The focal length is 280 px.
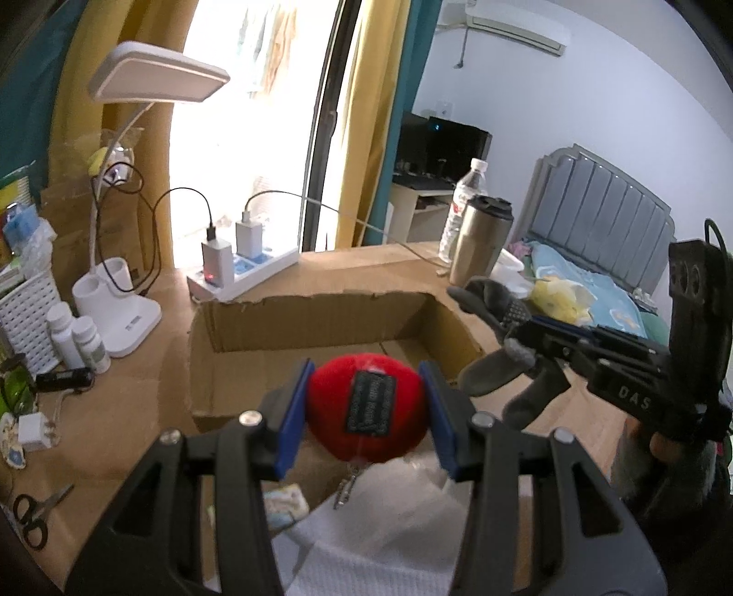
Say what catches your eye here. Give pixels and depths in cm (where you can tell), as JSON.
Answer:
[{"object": "glove", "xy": [499, 348]}, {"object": "red plush ball", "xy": [366, 412], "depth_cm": 9.2}, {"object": "white cloth", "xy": [375, 527], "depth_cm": 13.0}, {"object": "open cardboard box", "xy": [320, 330], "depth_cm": 30.5}, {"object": "power strip", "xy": [243, 275], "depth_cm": 37.1}]

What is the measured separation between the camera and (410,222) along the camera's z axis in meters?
1.361

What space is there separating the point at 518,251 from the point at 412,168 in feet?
3.024

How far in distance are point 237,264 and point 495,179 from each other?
2.095m

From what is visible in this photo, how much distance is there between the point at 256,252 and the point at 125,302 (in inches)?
8.58

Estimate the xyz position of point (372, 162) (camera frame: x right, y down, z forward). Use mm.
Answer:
(32, -534, 1034)

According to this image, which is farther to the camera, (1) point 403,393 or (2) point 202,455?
(1) point 403,393

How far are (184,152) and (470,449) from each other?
1870mm

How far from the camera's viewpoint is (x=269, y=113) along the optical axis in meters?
1.298

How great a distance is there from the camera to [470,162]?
5.416 ft

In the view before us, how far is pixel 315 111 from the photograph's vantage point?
1.045 metres

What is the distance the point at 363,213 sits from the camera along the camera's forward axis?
3.750 feet

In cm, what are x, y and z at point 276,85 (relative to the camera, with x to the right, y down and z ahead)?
(-49.4, -117.8, 118.8)

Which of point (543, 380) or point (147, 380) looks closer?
point (543, 380)

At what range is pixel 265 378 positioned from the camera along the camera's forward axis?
26.1 cm

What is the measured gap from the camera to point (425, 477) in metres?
0.149

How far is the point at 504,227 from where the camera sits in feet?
1.353
